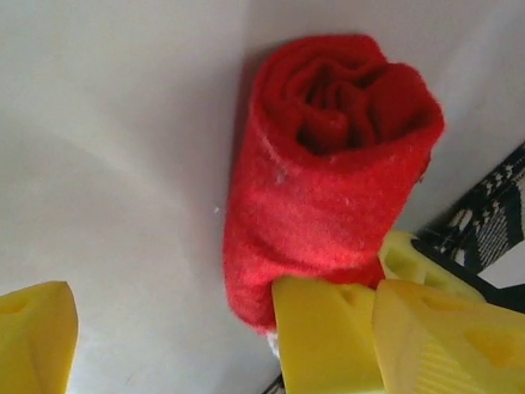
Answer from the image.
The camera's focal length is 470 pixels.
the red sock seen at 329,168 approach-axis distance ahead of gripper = 20 millimeters.
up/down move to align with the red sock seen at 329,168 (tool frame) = Up by 20 millimeters.
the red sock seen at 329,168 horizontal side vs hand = Right.
